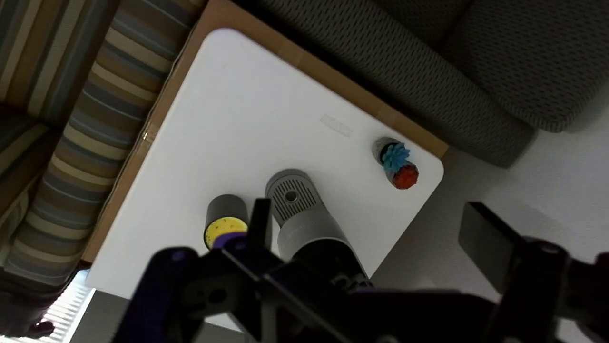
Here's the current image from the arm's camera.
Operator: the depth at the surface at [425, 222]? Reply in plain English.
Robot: Measured from the camera, the surface at [425, 222] is 107 cm away.
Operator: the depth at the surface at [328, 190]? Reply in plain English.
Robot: Measured from the camera, the surface at [328, 190] is 78 cm away.
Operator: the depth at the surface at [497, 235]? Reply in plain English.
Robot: Measured from the camera, the surface at [497, 235] is 13 cm away.
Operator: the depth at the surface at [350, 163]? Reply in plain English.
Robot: Measured from the camera, the surface at [350, 163] is 77 cm away.
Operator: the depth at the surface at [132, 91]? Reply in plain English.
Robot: Measured from the camera, the surface at [132, 91] is 68 cm away.
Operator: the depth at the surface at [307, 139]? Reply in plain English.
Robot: Measured from the camera, the surface at [307, 139] is 73 cm away.
